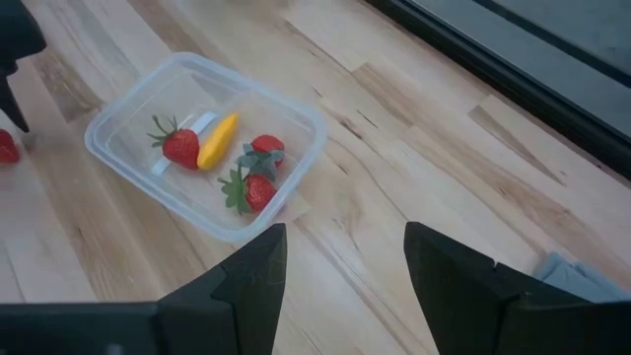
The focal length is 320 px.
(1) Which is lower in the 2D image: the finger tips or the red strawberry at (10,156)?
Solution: the finger tips
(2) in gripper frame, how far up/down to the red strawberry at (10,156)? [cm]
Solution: down 2.9 cm
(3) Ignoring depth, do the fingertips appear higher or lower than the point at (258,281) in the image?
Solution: higher
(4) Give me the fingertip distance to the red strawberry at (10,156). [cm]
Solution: 35.8 cm
